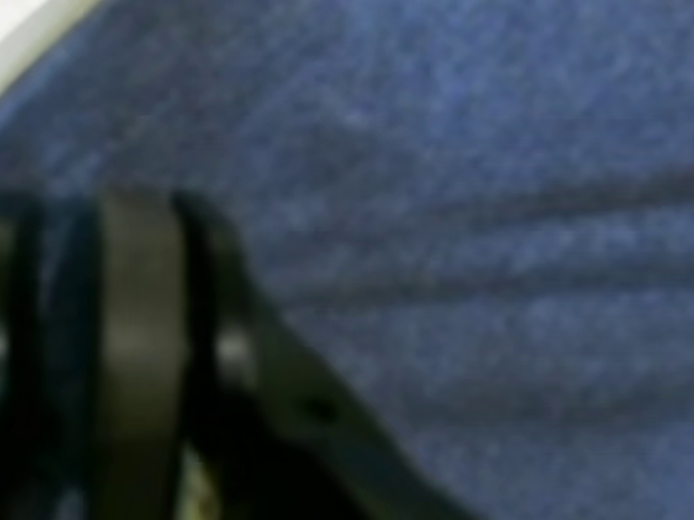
From the camera, how far is point [599, 165]? I need it in centimetres. No need to be exact. Say it as you would aloud. fifteen centimetres
Check: point [416, 138] nearer than 20 centimetres to camera? Answer yes or no. yes
Depth of point [546, 123] from the viewer? I need it in centimetres. No need to be exact. Say it as you would aloud. fifteen centimetres
How far does point [505, 257] lie from the point of view of this shot? I need it in centimetres. No need to be exact. Say it as you would aloud. fifteen centimetres
Along the viewing direction, how far away is point [196, 132]? I need it in centimetres. No need to be exact. Say it as you would aloud. thirteen centimetres
What's the spatial distance between point [599, 165] and point [308, 259]? I need it in centimetres. No need to be exact. Say it as you would aloud. five centimetres
What's the z-distance of point [519, 463] from the camera? I need it in centimetres. No need to be exact. Say it as you would aloud. fifteen centimetres
the depth at point [308, 259]? I need it in centimetres. No need to be exact. Say it as you would aloud. thirteen centimetres
